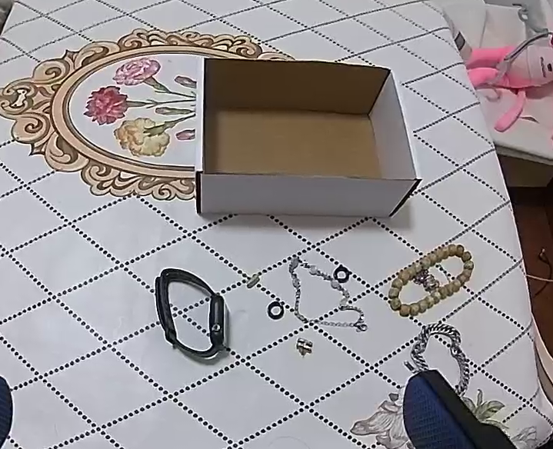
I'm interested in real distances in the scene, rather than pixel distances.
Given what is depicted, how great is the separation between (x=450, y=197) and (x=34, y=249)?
1.299 feet

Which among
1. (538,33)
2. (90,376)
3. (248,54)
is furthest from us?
(538,33)

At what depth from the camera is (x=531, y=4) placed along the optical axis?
0.949 m

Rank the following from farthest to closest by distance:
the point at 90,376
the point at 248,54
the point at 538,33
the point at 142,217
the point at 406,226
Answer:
the point at 538,33
the point at 248,54
the point at 406,226
the point at 142,217
the point at 90,376

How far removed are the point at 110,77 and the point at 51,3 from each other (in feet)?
0.539

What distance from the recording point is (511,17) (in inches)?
37.74

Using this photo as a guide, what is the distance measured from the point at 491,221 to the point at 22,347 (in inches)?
17.76

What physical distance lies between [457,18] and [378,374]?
88.4 centimetres

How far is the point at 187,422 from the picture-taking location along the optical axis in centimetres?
33.5

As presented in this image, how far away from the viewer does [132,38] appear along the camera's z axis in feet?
1.583

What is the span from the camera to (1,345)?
1.090ft

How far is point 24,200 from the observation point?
387mm

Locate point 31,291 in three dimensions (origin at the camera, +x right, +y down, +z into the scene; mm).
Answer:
(-204, 56, 356)

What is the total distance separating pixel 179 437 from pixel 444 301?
256 mm

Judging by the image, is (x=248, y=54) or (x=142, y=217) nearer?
(x=142, y=217)

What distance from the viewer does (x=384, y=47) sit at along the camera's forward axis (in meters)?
0.529

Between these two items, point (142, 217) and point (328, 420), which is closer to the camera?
point (328, 420)

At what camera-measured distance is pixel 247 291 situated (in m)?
0.386

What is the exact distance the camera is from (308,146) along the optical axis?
449mm

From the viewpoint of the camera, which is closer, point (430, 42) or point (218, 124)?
point (218, 124)

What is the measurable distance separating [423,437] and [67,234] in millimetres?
357

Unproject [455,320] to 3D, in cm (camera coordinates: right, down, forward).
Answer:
(16.4, 8.5, 40.2)

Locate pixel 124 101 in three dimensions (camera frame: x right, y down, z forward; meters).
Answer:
(-0.150, -0.124, 0.445)
